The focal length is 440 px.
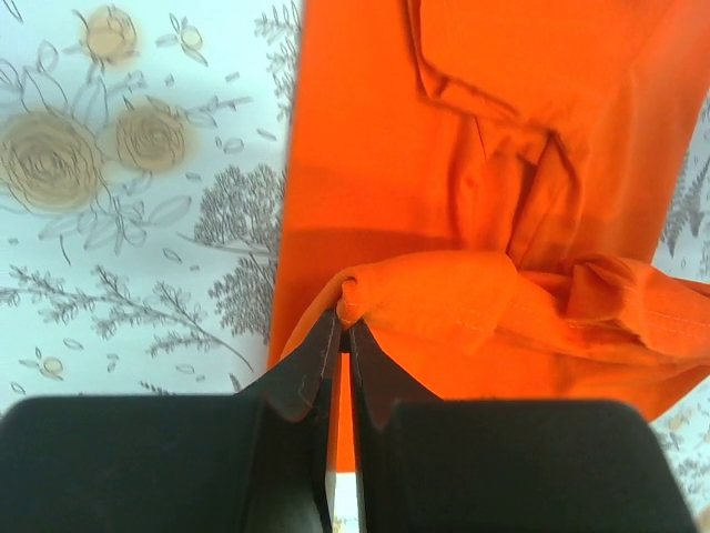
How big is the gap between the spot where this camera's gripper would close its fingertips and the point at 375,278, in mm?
20

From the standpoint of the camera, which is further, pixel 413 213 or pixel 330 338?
pixel 413 213

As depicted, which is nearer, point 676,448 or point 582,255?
point 582,255

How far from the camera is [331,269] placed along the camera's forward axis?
0.690ft

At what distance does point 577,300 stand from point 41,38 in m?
0.242

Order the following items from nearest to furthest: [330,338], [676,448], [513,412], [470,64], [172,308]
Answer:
[513,412]
[330,338]
[470,64]
[172,308]
[676,448]

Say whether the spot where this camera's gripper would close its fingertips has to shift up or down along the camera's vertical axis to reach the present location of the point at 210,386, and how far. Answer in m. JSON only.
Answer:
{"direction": "down", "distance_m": 0.042}

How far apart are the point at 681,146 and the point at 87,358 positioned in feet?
1.075

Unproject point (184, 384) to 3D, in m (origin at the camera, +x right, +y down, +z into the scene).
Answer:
(-0.082, 0.058, 0.220)

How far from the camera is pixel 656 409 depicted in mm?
230

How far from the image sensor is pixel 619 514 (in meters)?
0.029

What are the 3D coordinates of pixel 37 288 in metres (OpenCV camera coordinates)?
(-0.135, 0.008, 0.188)

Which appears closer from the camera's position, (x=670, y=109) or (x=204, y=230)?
(x=204, y=230)

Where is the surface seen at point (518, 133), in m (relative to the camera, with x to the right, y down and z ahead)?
(0.080, -0.064, 0.201)

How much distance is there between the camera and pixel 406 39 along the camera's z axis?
0.609ft

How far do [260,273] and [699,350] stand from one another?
202 millimetres

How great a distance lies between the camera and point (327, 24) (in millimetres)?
179

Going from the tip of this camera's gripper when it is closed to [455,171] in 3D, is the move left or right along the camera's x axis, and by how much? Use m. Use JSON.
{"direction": "right", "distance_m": 0.053}

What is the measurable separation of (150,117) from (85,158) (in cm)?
3.1

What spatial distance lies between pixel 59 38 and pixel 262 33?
0.076m

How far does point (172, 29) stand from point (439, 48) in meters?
0.108

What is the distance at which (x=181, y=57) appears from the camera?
173 mm

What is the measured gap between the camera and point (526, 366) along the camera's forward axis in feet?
0.726

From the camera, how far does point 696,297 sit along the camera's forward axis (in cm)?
19.1

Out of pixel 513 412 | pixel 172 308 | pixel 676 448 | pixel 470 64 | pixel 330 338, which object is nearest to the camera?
pixel 513 412

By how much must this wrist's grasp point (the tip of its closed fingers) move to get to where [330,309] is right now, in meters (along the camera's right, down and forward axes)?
(-0.004, -0.005, 0.000)

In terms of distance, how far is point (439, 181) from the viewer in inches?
8.17
